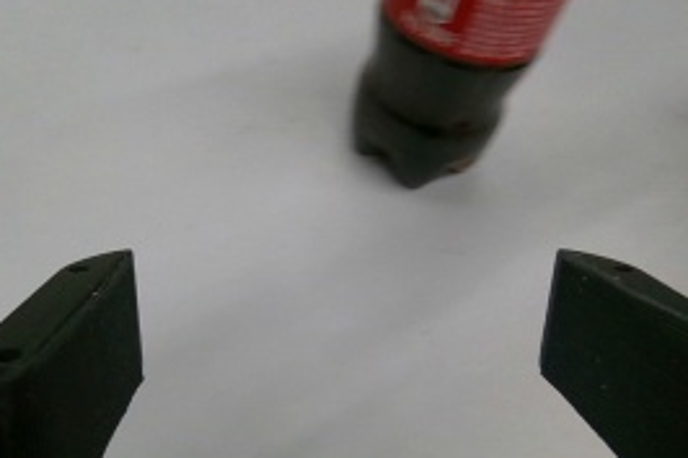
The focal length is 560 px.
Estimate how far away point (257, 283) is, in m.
0.20
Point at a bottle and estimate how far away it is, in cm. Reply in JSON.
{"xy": [443, 58], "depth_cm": 19.2}
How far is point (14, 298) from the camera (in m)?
0.18
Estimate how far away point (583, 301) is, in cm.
9.3
